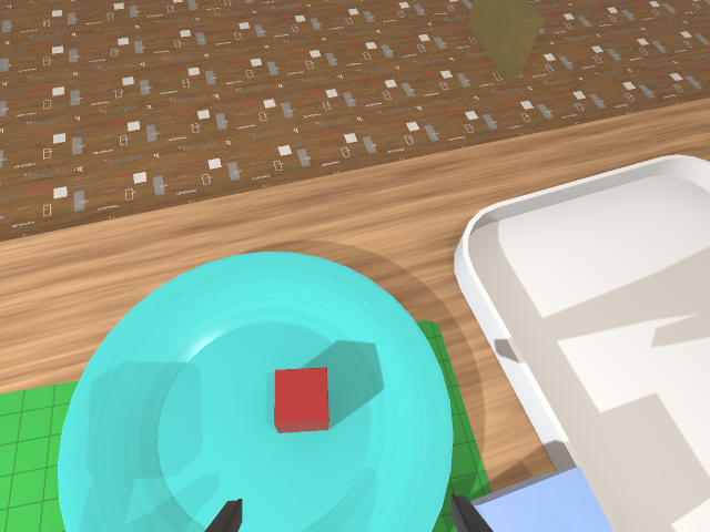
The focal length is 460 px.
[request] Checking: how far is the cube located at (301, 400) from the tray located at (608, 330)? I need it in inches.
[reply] ~8.1 inches
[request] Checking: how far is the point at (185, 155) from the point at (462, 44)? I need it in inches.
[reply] ~42.1 inches
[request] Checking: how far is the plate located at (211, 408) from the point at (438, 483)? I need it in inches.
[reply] ~5.1 inches
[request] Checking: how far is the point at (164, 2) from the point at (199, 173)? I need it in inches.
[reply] ~33.3 inches
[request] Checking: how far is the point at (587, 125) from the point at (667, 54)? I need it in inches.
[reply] ~70.2 inches
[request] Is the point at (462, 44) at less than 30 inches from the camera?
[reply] no
